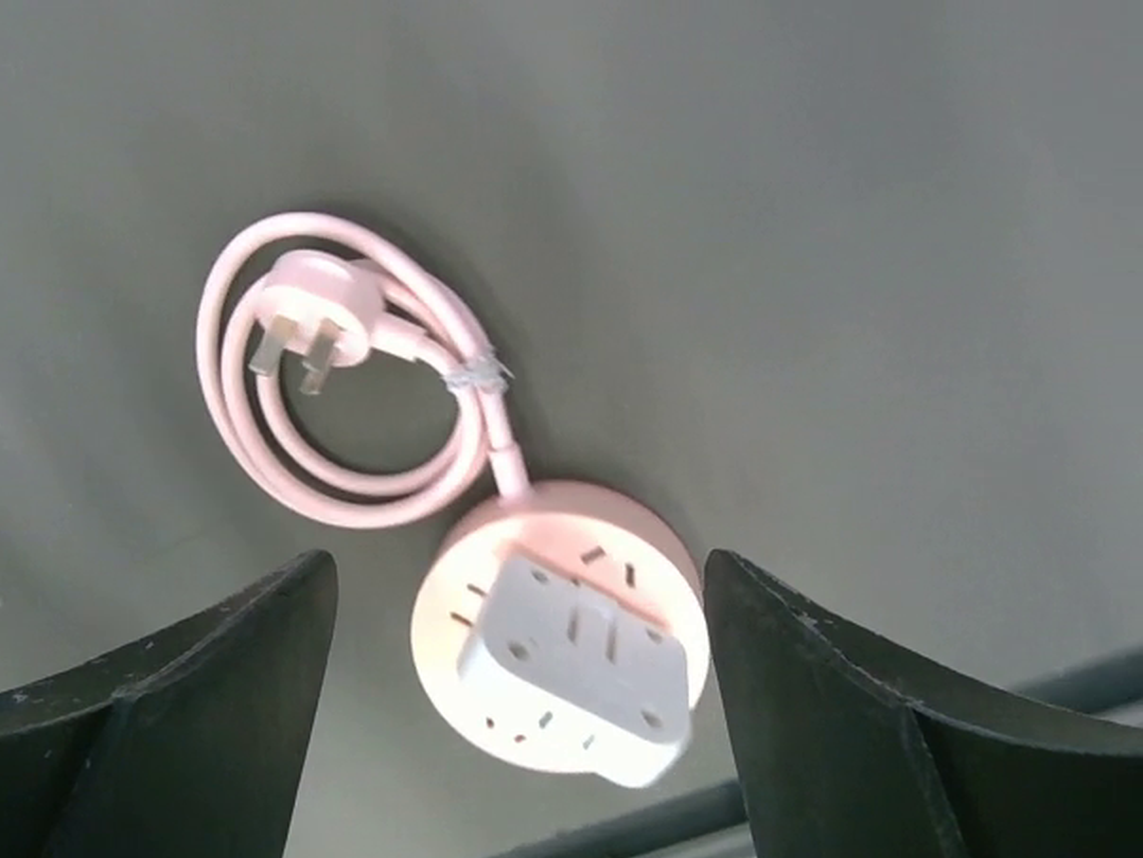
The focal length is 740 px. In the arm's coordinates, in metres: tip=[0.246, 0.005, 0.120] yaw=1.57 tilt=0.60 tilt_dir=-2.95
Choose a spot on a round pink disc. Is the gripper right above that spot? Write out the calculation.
Round pink disc: at (591, 516)
Where the gripper would land: (565, 430)
Offset right in the image ≈ 0.011 m
Offset up in the image ≈ -0.021 m
Image right, in the arm's axes = (cos(yaw), sin(yaw)) = (cos(1.57), sin(1.57)) = (0.001, 1.000)
Image up, in the arm's axes = (-sin(yaw), cos(yaw)) = (-1.000, 0.001)
Move = offset right × image right + offset up × image up = 0.011 × (0.001, 1.000) + (-0.021) × (-1.000, 0.001) = (0.021, 0.011) m
Target = tip + move = (0.246, 0.005) + (0.021, 0.011) = (0.267, 0.016) m
Distance to move = √(0.021² + 0.011²) = 0.024 m
Lined up (within 0.02 m)? 0.024 ≥ 0.02, so no
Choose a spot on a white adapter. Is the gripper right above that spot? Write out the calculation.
White adapter: at (585, 667)
Where the gripper would land: (565, 430)
Offset right in the image ≈ 0.013 m
Offset up in the image ≈ -0.049 m
Image right, in the arm's axes = (cos(yaw), sin(yaw)) = (cos(1.57), sin(1.57)) = (0.001, 1.000)
Image up, in the arm's axes = (-sin(yaw), cos(yaw)) = (-1.000, 0.001)
Move = offset right × image right + offset up × image up = 0.013 × (0.001, 1.000) + (-0.049) × (-1.000, 0.001) = (0.049, 0.013) m
Target = tip + move = (0.246, 0.005) + (0.049, 0.013) = (0.295, 0.018) m
Distance to move = √(0.049² + 0.013²) = 0.051 m
Lined up (within 0.02 m)? 0.051 ≥ 0.02, so no
